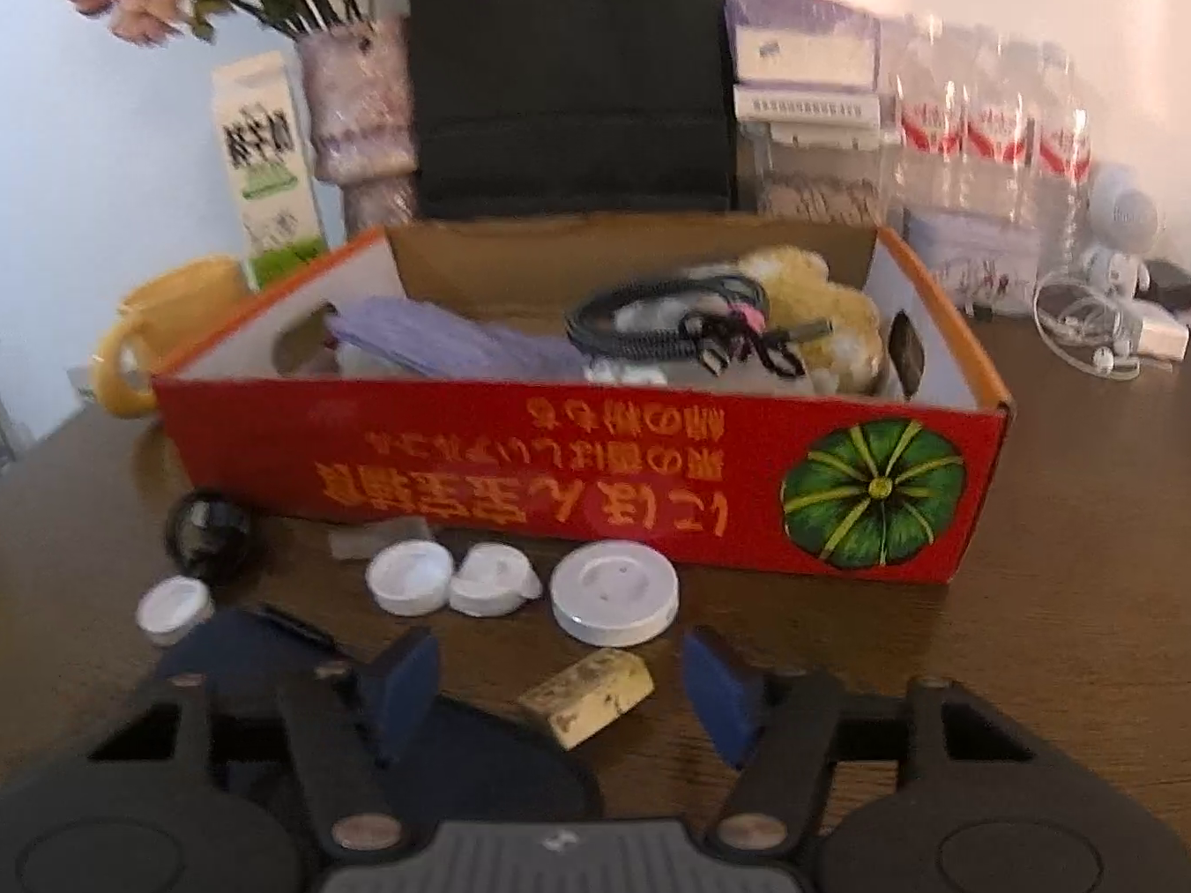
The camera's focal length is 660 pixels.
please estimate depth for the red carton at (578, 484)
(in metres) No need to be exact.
roughly 0.21 metres
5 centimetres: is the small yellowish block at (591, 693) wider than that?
no
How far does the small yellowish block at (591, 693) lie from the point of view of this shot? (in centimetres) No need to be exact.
roughly 16 centimetres
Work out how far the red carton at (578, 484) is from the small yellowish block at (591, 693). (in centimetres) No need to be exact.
roughly 7 centimetres
